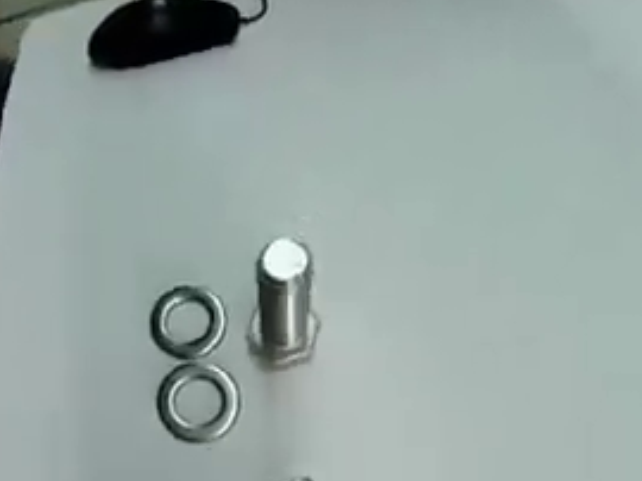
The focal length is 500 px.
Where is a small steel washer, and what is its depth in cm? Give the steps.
Pixel: (184, 296)
Opposite edges: (150, 322), (224, 322)
Span in pixels = 224 - 150 = 74 px
True span ≈ 3.5 cm
Distance = focal length · true span / span in pixels = 500 · 3.5 / 74 = 23.6 cm
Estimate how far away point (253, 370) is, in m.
0.22
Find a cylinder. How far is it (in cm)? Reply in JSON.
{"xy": [284, 272], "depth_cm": 16.7}
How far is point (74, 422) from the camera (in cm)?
21.1
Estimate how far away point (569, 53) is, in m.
0.35
